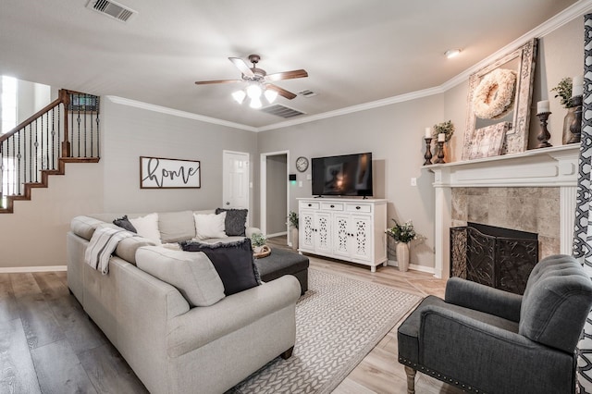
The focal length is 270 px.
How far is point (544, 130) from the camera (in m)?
2.365
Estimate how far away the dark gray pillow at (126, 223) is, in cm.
343.6
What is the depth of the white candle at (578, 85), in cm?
202.7
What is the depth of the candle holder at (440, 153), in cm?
362.3
